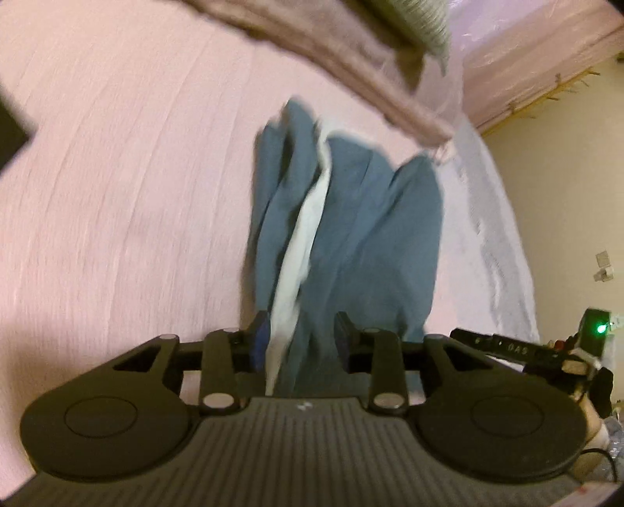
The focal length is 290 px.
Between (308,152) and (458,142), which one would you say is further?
(458,142)

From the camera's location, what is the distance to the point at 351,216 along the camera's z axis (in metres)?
0.232

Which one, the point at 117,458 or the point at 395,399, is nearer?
the point at 117,458

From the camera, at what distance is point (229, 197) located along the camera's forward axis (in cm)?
22.4

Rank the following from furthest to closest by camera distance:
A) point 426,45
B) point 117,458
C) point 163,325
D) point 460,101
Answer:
point 460,101
point 426,45
point 163,325
point 117,458

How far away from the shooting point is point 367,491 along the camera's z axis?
0.037m

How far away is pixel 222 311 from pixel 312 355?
2.66 inches

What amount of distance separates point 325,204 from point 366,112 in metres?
0.310

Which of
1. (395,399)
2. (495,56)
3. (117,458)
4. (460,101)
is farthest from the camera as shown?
(495,56)

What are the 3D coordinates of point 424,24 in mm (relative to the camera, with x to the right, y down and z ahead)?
(189, -379, 328)

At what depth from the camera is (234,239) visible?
0.706 feet

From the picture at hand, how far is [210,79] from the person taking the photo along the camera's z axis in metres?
0.251

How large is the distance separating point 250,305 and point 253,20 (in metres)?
0.390

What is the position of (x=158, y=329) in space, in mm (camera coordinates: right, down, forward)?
(-92, 43, 159)

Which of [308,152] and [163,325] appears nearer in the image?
[163,325]

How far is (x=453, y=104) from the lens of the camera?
491mm

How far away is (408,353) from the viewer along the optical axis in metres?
0.091

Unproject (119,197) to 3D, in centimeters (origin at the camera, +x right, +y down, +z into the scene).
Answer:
(-12.9, -4.2, 16.5)

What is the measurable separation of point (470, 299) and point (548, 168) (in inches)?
74.87

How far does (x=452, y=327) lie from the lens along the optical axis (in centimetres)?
38.0

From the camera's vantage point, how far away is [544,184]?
1.497 meters

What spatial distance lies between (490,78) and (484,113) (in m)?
0.346

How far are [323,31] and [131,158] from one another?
1.147 feet
